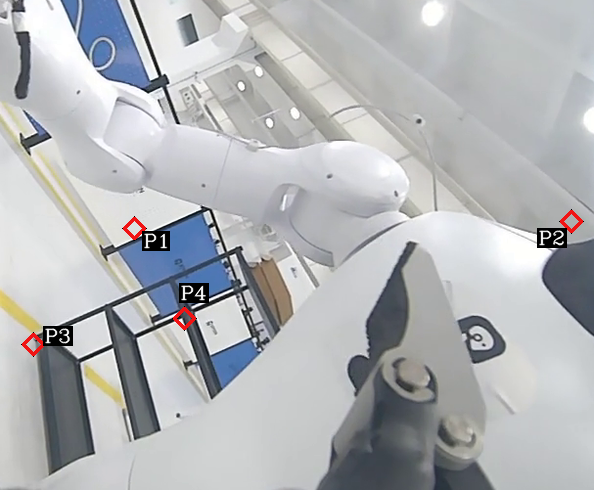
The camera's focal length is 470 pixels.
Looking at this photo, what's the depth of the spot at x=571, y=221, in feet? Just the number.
15.3
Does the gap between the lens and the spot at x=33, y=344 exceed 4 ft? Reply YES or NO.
YES
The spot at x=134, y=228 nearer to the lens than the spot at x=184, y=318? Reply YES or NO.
NO
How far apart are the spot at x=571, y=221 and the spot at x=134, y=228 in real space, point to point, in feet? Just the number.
12.3
